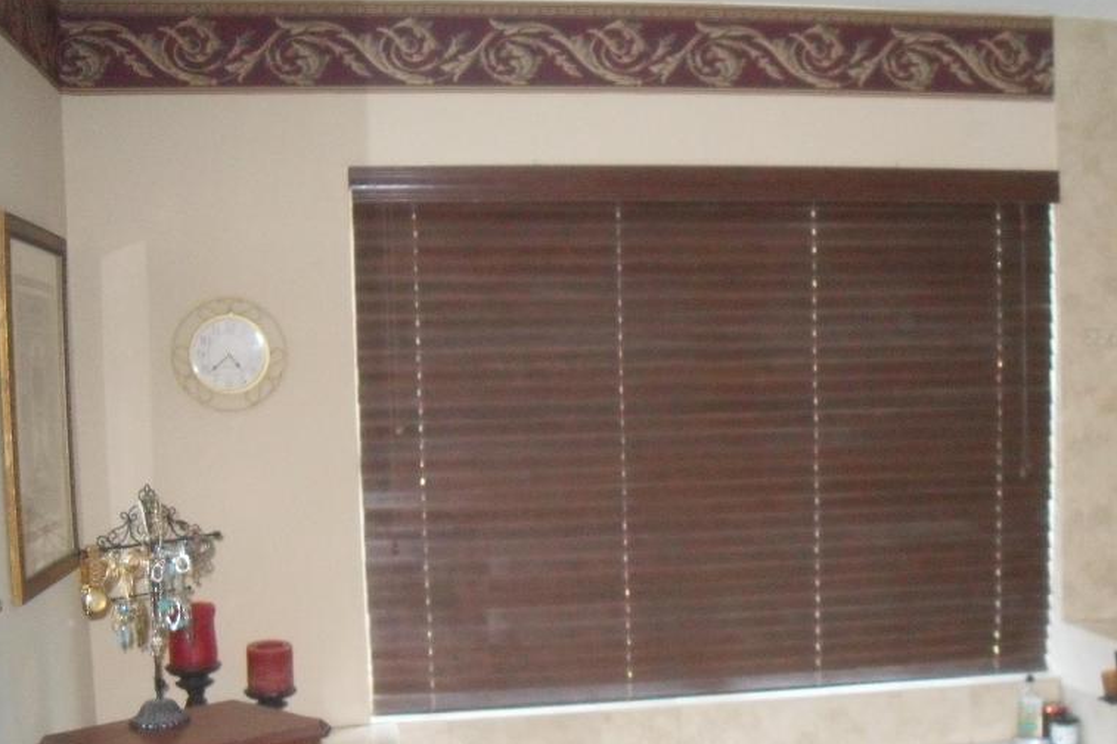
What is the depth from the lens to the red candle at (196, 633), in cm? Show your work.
Edges: (195, 601), (195, 673)
Physical size across the view ≈ 16.5 cm
Size in the image = 673 − 601 = 72 px
Focal length ≈ 1530 px
Depth = focal length × physical size ÷ size in the image = 1530 × 16.5 ÷ 72 = 350.6 cm
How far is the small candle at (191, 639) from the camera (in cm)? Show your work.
Edges: (195, 601), (195, 673)
Physical size across the view ≈ 16.5 cm
Size in the image = 673 − 601 = 72 px
Depth = focal length × physical size ÷ size in the image = 1530 × 16.5 ÷ 72 = 350.6 cm
